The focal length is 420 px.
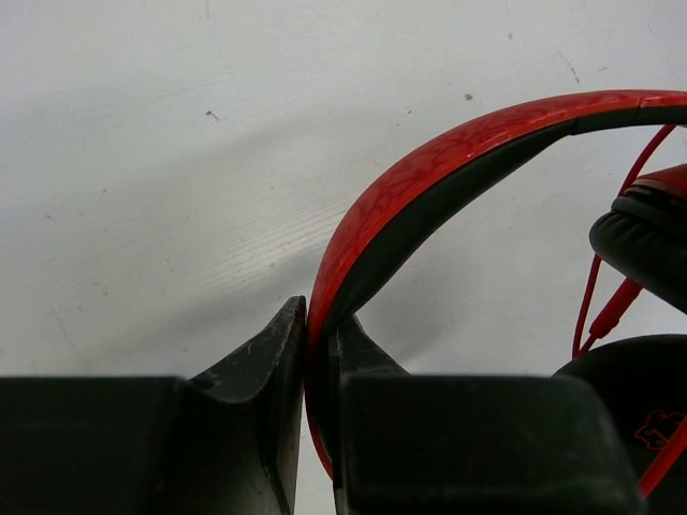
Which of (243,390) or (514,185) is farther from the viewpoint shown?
(514,185)

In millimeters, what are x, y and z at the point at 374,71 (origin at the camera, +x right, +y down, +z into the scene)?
(30, -149, 328)

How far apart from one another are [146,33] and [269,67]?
0.285 feet

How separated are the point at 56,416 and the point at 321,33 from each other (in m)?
0.34

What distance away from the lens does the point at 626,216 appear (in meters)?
0.13

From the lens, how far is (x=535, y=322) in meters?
0.34

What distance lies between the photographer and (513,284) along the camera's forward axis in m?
0.34

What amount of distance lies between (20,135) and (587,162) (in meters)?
0.44

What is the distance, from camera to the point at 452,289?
1.075 feet

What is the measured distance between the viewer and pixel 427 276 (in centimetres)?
32.4

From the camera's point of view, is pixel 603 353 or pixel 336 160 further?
pixel 336 160

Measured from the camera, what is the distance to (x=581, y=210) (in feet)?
1.19

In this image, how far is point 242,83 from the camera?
0.995 feet

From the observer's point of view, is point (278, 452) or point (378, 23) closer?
point (278, 452)

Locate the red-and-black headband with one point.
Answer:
(429, 177)

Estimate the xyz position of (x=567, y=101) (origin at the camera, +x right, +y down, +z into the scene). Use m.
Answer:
(0.058, -0.040, 0.104)

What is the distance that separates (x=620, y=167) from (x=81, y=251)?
441 mm

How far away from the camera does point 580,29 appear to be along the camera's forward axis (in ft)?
1.24
